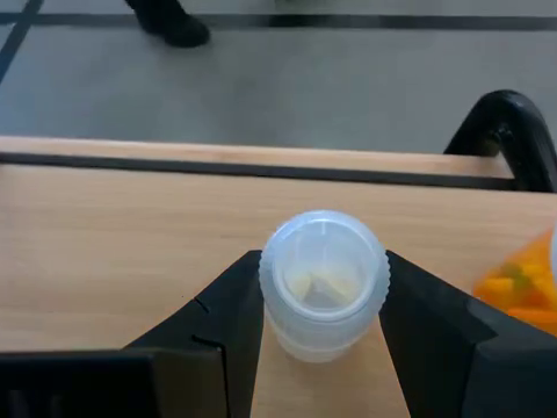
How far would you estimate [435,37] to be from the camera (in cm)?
134.2

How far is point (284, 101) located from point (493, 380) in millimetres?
1294

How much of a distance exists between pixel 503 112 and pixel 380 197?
0.09m

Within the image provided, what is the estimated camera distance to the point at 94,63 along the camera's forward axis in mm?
1434

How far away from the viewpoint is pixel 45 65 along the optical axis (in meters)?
1.45

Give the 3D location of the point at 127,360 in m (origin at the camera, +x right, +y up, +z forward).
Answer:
(-0.014, -0.014, 0.035)

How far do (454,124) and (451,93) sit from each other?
12.8 cm

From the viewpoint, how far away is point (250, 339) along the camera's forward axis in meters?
0.08

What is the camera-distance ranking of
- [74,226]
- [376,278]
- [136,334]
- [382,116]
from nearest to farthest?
[376,278] → [136,334] → [74,226] → [382,116]

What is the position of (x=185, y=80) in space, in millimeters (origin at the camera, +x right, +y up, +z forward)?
(-334, 460, 1364)

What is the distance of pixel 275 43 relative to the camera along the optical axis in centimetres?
140.1

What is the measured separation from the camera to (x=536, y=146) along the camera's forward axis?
176 mm

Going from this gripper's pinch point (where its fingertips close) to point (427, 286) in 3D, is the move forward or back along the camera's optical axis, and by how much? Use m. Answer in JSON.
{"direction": "back", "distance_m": 0.029}

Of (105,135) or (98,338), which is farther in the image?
(105,135)

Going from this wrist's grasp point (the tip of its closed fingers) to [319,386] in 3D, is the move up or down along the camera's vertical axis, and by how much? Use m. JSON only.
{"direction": "down", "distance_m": 0.046}

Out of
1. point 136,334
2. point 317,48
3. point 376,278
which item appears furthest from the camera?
point 317,48

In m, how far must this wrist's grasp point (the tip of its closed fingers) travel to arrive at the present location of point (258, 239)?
0.06

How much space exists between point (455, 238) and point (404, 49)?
4.506ft

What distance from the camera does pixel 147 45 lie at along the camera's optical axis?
144.9 centimetres

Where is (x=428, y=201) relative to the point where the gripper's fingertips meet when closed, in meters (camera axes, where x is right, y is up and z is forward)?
(0.050, 0.022, 0.051)

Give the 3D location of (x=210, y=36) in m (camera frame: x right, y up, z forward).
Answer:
(-0.258, 0.658, 1.446)

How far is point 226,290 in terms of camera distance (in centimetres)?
8.0

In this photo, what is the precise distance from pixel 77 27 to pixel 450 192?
177.0cm

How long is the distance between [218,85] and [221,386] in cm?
137.8

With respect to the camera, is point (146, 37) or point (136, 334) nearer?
point (136, 334)

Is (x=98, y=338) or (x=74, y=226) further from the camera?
(x=74, y=226)

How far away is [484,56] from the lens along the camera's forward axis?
50.53 inches
